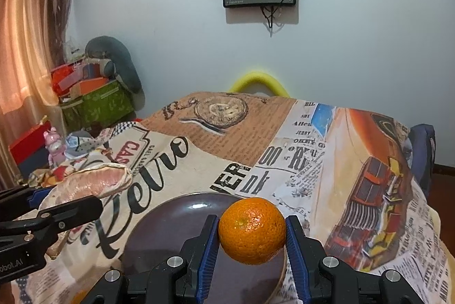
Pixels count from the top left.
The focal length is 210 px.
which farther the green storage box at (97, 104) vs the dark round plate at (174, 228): the green storage box
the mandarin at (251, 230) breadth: 36 mm
